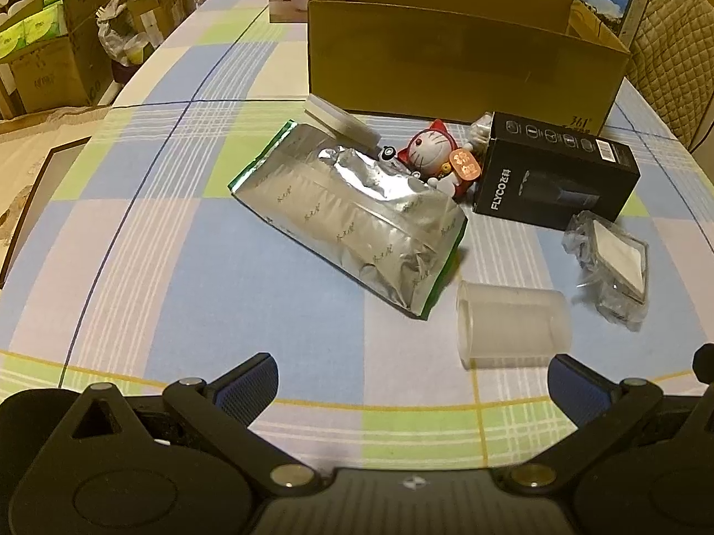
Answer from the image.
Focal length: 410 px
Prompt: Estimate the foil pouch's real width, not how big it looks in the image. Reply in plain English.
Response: roughly 8.4 cm

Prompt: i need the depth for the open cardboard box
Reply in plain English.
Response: It's 36.9 cm away.

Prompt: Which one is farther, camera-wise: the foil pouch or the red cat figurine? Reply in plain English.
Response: The red cat figurine, I'd say.

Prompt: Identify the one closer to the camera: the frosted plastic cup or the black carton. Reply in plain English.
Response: Should be the frosted plastic cup.

